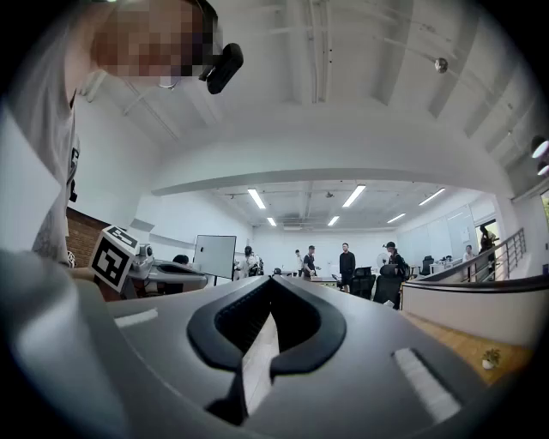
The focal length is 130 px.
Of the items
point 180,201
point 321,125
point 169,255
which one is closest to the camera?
point 321,125

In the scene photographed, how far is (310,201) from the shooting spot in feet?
16.639

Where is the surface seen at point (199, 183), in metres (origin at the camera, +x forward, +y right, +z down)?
(1.555, -0.980, -0.425)

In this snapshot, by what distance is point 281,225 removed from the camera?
6.565 m

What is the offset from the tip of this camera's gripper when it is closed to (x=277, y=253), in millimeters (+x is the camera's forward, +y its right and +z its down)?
(6124, 201, 1793)

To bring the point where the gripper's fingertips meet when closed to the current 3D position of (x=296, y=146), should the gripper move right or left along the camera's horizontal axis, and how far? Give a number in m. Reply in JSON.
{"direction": "right", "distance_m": 0.269}

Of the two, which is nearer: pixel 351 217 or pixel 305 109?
pixel 305 109

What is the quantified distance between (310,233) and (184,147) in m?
5.891

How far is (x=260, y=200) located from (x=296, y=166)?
244.8 centimetres

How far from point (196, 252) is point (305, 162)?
3.177m

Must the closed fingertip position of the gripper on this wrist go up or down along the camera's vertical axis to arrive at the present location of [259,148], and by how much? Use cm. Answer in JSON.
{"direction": "up", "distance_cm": 86.2}

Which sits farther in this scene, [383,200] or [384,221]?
[384,221]

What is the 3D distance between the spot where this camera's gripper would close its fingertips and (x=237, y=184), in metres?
1.614

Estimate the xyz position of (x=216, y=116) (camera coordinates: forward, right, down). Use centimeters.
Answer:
(168.0, -91.5, -160.6)

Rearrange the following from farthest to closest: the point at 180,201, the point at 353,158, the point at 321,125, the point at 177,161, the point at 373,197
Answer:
the point at 373,197 > the point at 180,201 > the point at 177,161 > the point at 321,125 > the point at 353,158

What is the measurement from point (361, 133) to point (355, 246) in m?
5.732

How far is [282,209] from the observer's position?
580.1 cm

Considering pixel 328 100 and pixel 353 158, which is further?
pixel 328 100

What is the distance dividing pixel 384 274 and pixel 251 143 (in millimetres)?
2576

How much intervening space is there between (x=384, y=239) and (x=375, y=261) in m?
1.267

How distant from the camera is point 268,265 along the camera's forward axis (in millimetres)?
6136

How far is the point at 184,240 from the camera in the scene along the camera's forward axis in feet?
9.314

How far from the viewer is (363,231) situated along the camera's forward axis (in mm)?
5681

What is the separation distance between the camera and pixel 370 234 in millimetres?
5562

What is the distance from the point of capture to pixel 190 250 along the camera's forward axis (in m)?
3.009

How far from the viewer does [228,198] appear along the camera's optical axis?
454.1 cm

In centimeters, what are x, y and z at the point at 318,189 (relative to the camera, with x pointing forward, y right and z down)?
(430.6, 156.4, -93.4)
